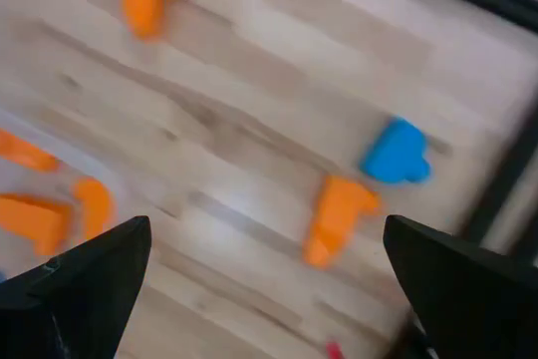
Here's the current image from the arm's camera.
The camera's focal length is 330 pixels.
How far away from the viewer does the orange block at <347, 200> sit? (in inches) 13.0in.
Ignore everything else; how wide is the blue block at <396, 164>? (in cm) 6.2cm.
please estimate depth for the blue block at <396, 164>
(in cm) 32.5cm.
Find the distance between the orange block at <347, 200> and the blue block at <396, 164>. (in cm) 6.1cm.
